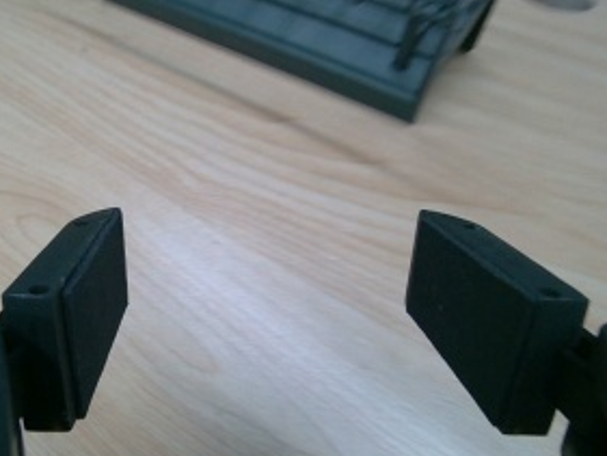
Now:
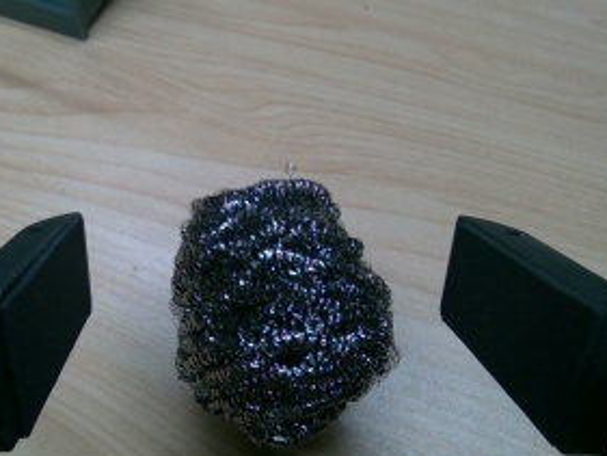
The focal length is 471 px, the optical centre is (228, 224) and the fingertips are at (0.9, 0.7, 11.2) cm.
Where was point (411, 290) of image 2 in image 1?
out of view
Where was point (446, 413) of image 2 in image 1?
out of view
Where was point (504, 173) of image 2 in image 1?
out of view
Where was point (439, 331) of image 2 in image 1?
out of view
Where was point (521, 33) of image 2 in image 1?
out of view
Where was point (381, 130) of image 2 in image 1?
out of view
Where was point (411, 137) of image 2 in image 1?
out of view
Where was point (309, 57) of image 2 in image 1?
out of view
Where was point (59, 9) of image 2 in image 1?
[393, 91]
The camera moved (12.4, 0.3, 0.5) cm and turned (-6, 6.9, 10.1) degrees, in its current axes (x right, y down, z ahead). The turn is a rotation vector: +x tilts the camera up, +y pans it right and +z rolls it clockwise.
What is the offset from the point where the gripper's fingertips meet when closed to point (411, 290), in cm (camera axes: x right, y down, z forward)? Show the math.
In image 1: out of view, so can't triangulate
Depth ≈ 15.6 cm
Right of the camera = (x - centre x) * depth / focal length = (411 - 228) * 15.6 / 471 = 6.1 cm
Down from the camera = (y - centre y) * depth / focal length = (290 - 224) * 15.6 / 471 = 2.2 cm
From the fingertips = (right, down, depth) - fingertips = (6.1, 2.2, 15.6) - (0.9, 0.7, 11.2) = (5.2, 1.5, 4.4) cm
Would the fingertips close on that exact spot? no
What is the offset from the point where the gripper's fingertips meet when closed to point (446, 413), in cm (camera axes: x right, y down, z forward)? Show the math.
In image 1: out of view, so can't triangulate
Depth ≈ 13.5 cm
Right of the camera = (x - centre x) * depth / focal length = (446 - 228) * 13.5 / 471 = 6.2 cm
Down from the camera = (y - centre y) * depth / focal length = (413 - 224) * 13.5 / 471 = 5.4 cm
From the fingertips = (right, down, depth) - fingertips = (6.2, 5.4, 13.5) - (0.9, 0.7, 11.2) = (5.3, 4.7, 2.3) cm
Would the fingertips close on that exact spot? no
